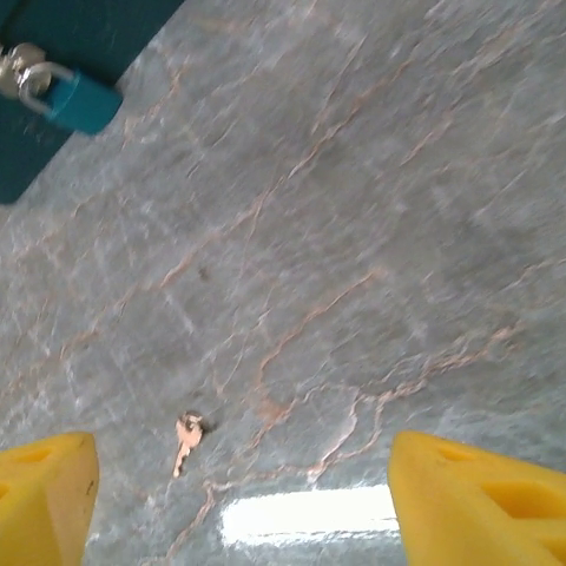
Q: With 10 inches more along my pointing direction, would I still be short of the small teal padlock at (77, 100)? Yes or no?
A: No.
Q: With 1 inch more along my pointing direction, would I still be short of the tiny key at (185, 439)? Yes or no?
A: Yes.
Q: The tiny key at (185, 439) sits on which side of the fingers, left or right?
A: Left.
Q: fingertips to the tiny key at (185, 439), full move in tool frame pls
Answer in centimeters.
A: 2.4 centimeters left, 7.7 centimeters down and 8.0 centimeters forward.
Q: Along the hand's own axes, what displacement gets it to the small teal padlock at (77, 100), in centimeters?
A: 6.9 centimeters left, 5.6 centimeters up and 13.7 centimeters forward.
